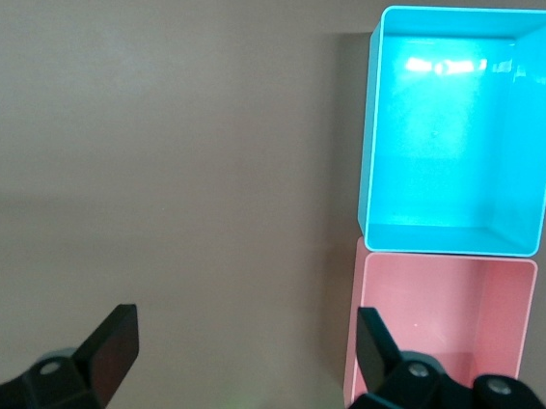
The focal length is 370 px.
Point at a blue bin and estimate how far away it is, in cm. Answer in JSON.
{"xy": [467, 81], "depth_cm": 57.3}
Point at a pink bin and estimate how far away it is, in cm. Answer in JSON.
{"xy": [458, 310], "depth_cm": 63.1}
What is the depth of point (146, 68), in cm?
57.7
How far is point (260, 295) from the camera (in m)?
0.636
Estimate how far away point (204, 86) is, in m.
0.580
